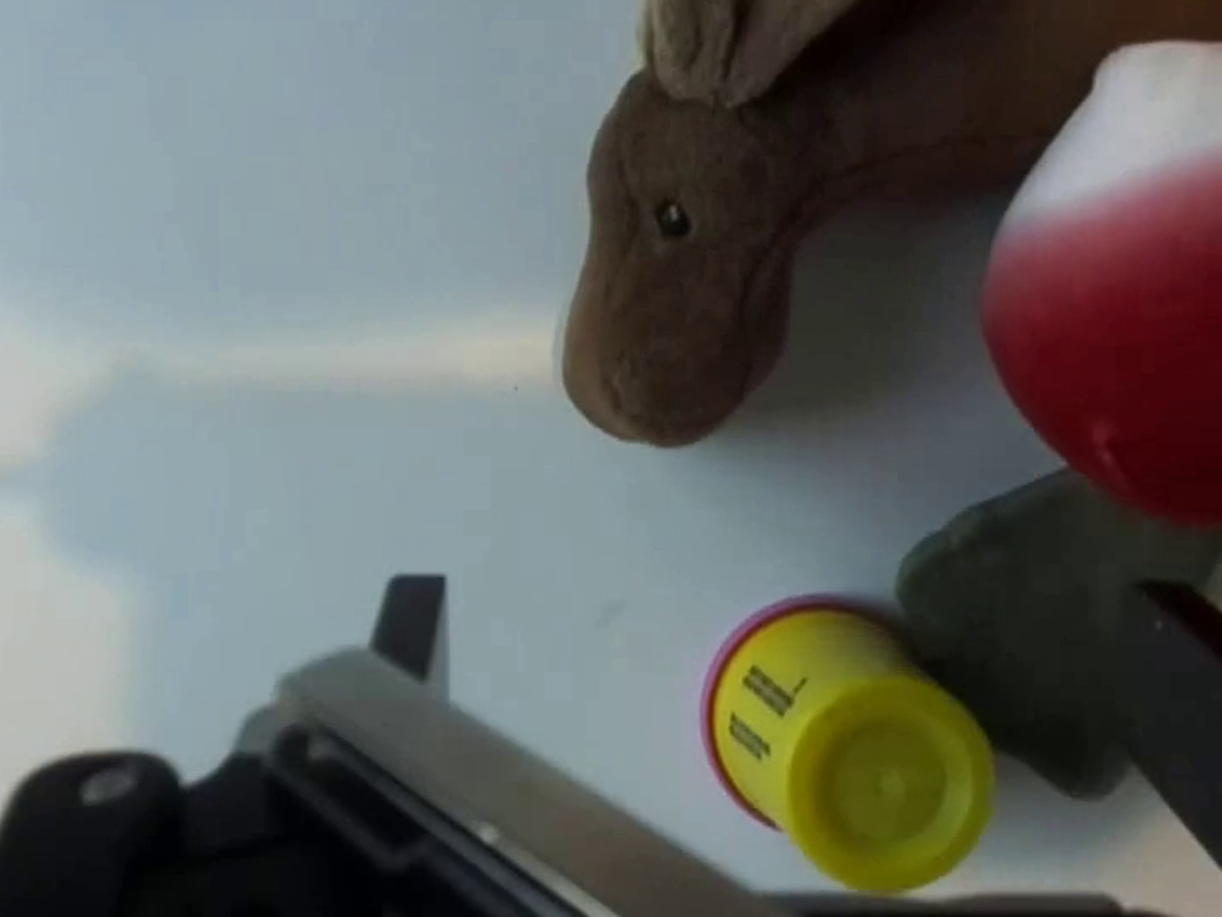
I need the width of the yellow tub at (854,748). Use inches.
1.5 in
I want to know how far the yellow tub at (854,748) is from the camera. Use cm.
21.8 cm
